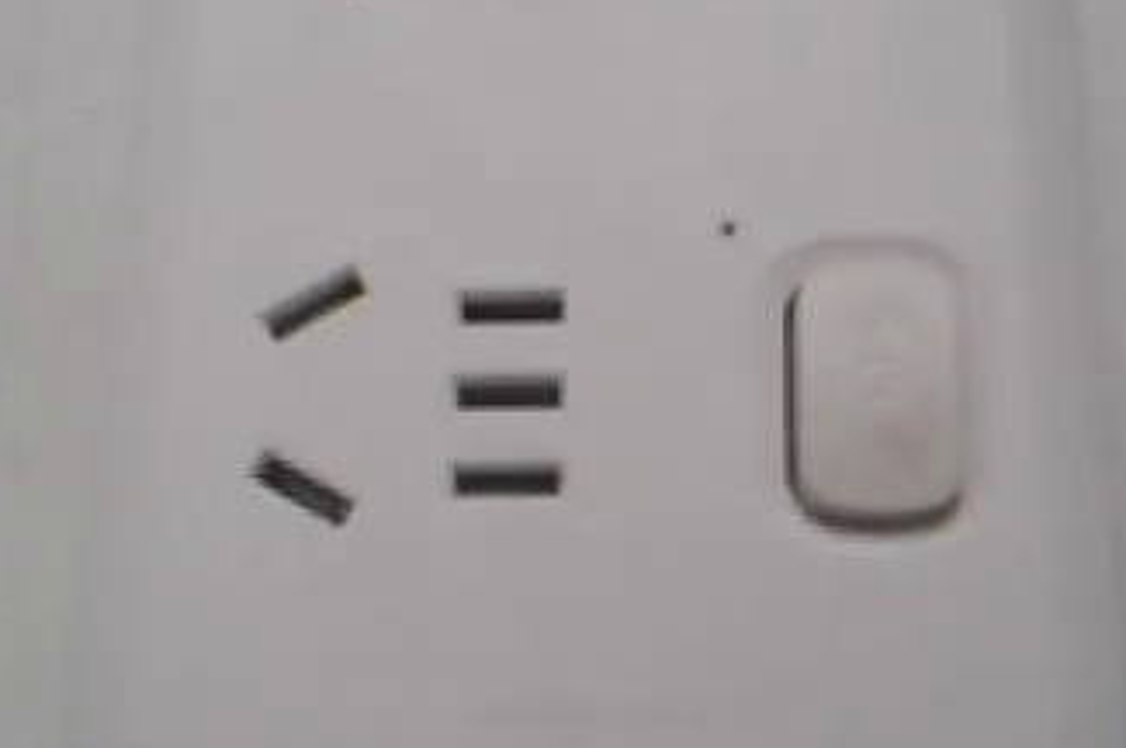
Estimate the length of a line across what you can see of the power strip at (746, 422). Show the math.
Physical size ≈ 6.8 cm
Edges: (116, 422), (1089, 422)
Apparent size = 1089 - 116 = 973 px
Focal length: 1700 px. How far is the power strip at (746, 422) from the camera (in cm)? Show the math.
Depth = focal length × physical size / apparent size = 1700 × 6.8 / 973 = 11.9 cm
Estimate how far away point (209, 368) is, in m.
0.12
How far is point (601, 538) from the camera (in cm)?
11.5
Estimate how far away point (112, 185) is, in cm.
15.8
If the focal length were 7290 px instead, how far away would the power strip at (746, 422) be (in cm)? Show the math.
Depth = focal length × physical size / apparent size = 7290 × 6.8 / 973 = 50.9 cm
